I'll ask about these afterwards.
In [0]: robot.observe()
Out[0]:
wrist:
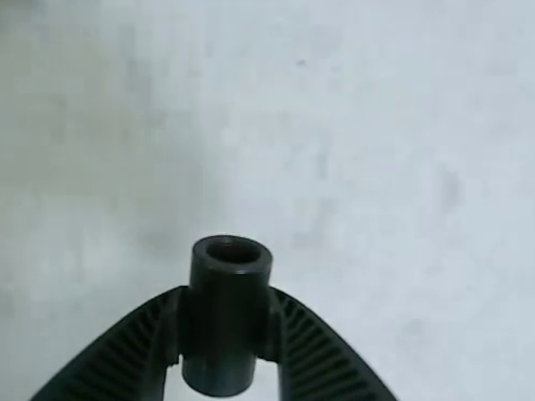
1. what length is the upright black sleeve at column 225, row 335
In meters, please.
Approximately 0.040 meters.
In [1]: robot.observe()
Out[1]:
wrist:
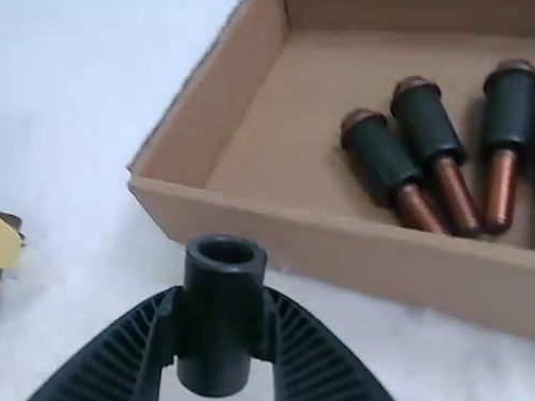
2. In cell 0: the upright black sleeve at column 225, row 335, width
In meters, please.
Looks like 0.021 meters.
